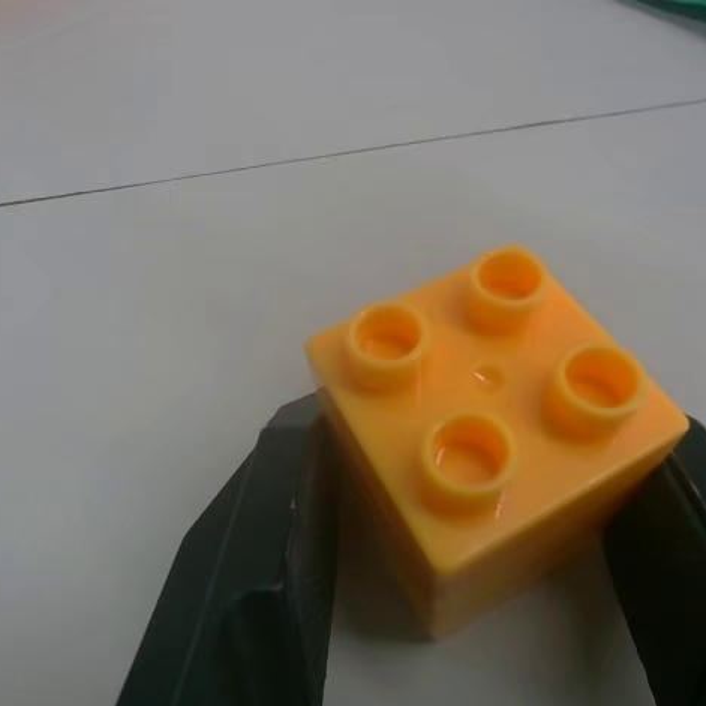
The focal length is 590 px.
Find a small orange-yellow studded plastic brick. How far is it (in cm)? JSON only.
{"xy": [498, 426], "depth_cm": 6.6}
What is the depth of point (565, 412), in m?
0.068
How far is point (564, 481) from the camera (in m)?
0.066
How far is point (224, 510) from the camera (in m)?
0.067
